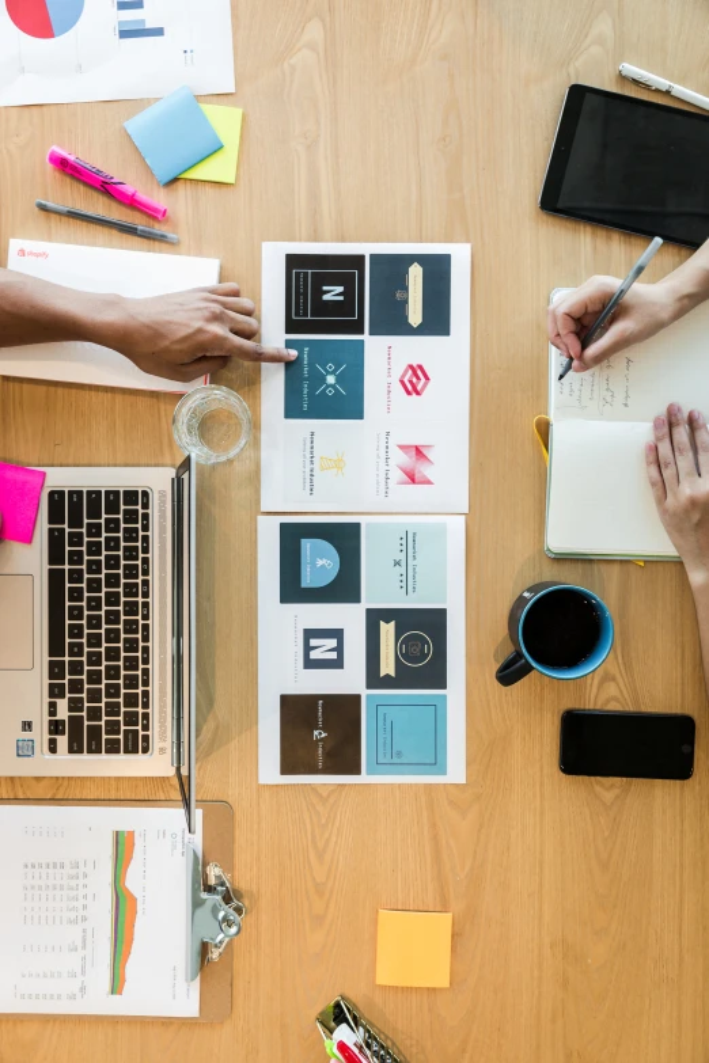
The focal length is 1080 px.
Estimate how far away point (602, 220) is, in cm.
109.7
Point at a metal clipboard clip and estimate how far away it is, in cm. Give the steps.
Position in the image: (211, 912)
Opposite edges: (193, 980), (212, 862)
Apparent size = √((212 − 193)² + (980 − 862)²) = 120 px
Physical size ≈ 12.3 cm
Distance from the camera = focal length × physical size ÷ apparent size = 1080 × 12.3 ÷ 120 = 110.7 cm
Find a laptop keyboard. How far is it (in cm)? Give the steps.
Position in the image: (99, 621)
Opposite edges: (99, 490), (99, 754)
Apparent size = 754 − 490 = 264 px
Physical size ≈ 26.9 cm
Distance from the camera = focal length × physical size ÷ apparent size = 1080 × 26.9 ÷ 264 = 110.0 cm
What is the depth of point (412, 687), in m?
1.11
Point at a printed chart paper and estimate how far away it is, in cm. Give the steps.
Position in the image: (367, 379)
Opposite edges: (364, 509), (367, 246)
Apparent size = √((367 − 364)² + (509 − 246)²) = 263 px
Physical size ≈ 26.9 cm
Distance from the camera = focal length × physical size ÷ apparent size = 1080 × 26.9 ÷ 263 = 110.5 cm
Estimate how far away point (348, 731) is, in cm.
111.7
